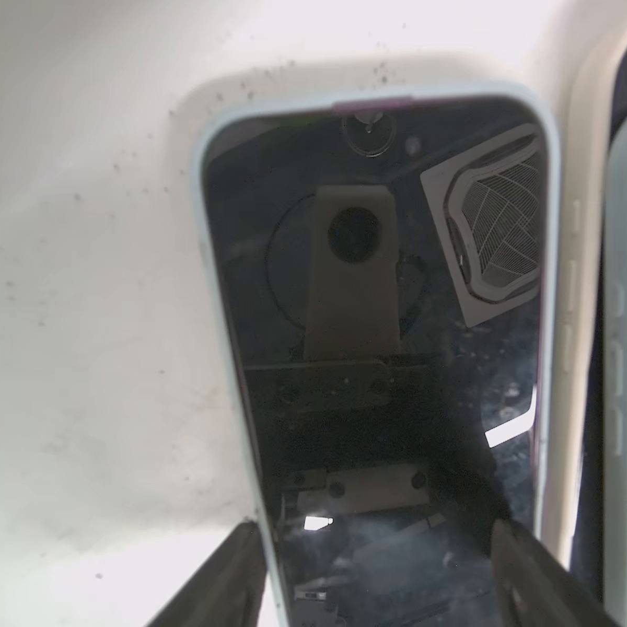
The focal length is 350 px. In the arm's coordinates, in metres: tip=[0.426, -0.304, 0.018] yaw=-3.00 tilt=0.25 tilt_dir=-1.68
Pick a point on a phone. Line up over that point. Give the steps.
Phone: at (350, 175)
Where the gripper would land: (365, 526)
Offset right in the image: about -0.003 m
Offset up in the image: about 0.083 m
Image right, in the arm's axes = (cos(yaw), sin(yaw)) = (cos(-3.00), sin(-3.00)) = (-0.990, -0.141)
Image up, in the arm's axes = (-sin(yaw), cos(yaw)) = (0.141, -0.990)
Move = offset right * image right + offset up * image up = -0.003 * (-0.990, -0.141) + 0.083 * (0.141, -0.990) = (0.015, -0.082) m
New position = tip + move = (0.426, -0.304) + (0.015, -0.082) = (0.441, -0.386) m
Distance to move = sqrt(0.015^2 + (-0.082)^2) = 0.083 m
Lined up before the move (within 0.02 m)? 0.083 >= 0.02, so no
